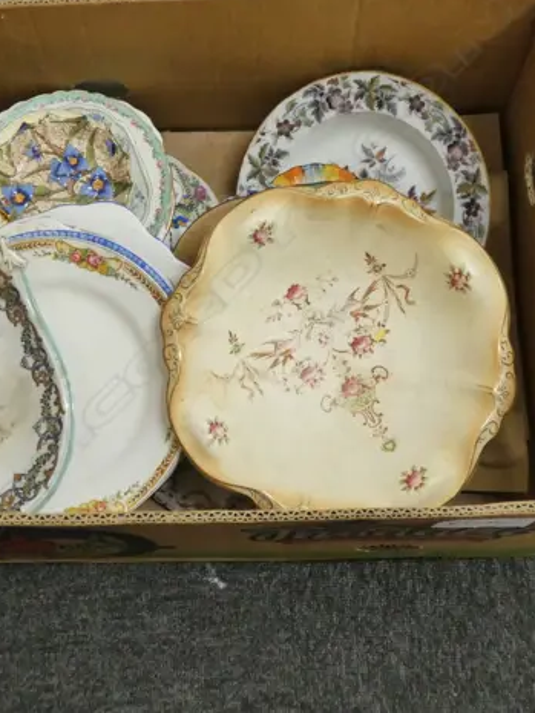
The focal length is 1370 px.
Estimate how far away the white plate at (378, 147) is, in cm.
115.6
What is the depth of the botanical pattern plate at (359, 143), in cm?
115.6
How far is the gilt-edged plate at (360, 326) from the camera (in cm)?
106.8
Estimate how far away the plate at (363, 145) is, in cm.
115.6
